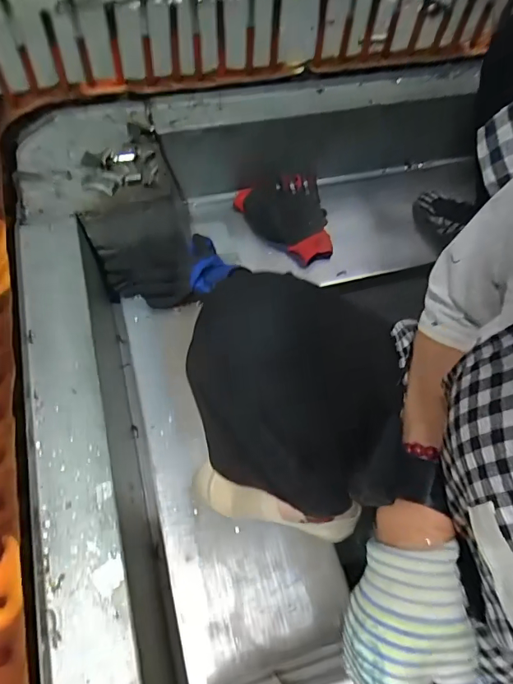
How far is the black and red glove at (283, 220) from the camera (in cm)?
102.7
